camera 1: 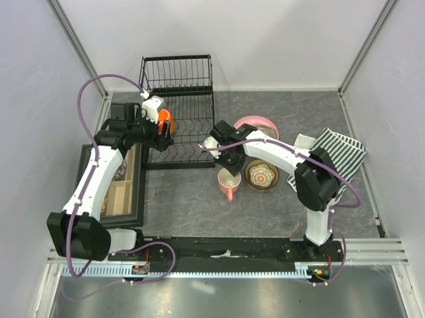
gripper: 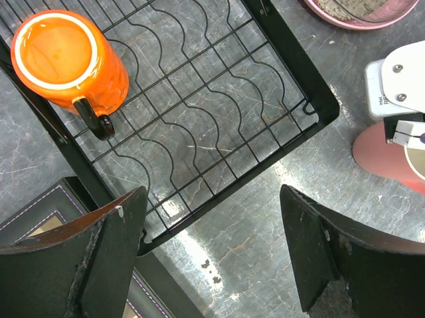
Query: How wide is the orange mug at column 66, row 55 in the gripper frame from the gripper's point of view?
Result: Approx. 8.0 cm.
